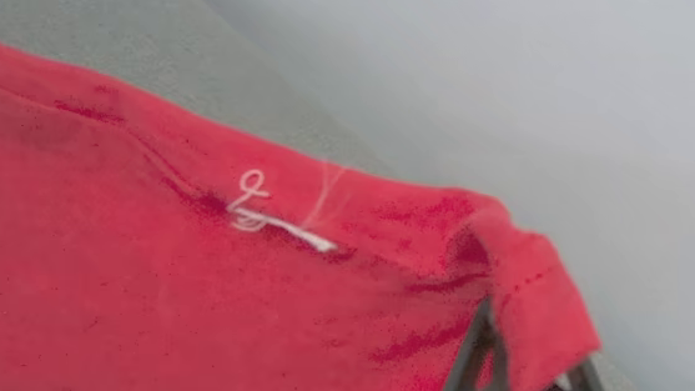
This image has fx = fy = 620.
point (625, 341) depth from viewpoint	0.562 m
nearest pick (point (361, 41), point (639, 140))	Point (639, 140)
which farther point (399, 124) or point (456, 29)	Point (399, 124)
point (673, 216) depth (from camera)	0.474 m
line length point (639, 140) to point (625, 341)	0.216 m
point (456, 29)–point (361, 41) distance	0.119 m
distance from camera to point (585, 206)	0.532 m
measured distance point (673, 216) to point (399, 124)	0.294 m
